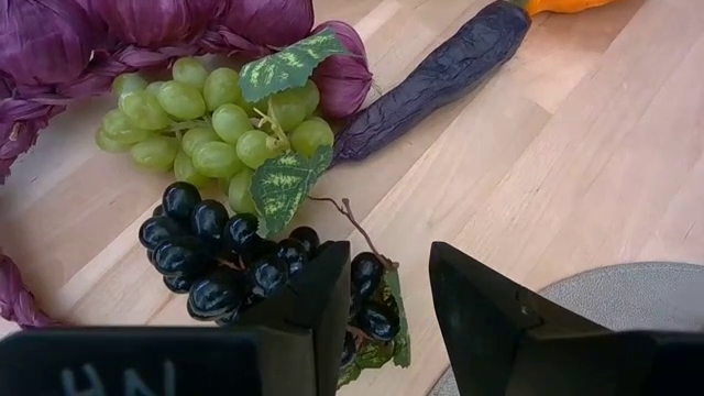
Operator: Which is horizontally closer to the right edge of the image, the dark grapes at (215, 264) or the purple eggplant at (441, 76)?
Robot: the purple eggplant
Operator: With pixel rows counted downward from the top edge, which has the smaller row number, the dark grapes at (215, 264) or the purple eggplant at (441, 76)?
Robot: the purple eggplant
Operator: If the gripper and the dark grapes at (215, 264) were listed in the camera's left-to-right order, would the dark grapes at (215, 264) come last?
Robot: no
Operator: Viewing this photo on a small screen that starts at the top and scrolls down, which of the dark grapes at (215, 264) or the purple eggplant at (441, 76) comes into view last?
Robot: the dark grapes
